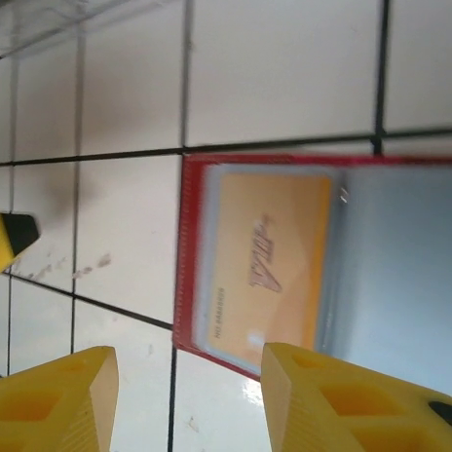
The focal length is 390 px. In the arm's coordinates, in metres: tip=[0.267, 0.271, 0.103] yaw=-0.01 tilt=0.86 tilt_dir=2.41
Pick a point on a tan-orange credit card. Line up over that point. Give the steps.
Tan-orange credit card: at (271, 230)
Going straight down, the gripper lands at: (322, 314)
Offset right in the image ≈ -0.020 m
Offset up in the image ≈ 0.034 m
Image right, in the arm's axes = (cos(yaw), sin(yaw)) = (cos(-0.01), sin(-0.01)) = (1.000, -0.010)
Image up, in the arm's axes = (-sin(yaw), cos(yaw)) = (0.010, 1.000)
Move = offset right × image right + offset up × image up = -0.020 × (1.000, -0.010) + 0.034 × (0.010, 1.000) = (-0.020, 0.034) m
New position = tip + move = (0.267, 0.271) + (-0.020, 0.034) = (0.247, 0.305) m
Distance to move = √((-0.020)² + 0.034²) = 0.039 m
Already lined up (within 0.02 m)? 0.039 ≥ 0.02, so no
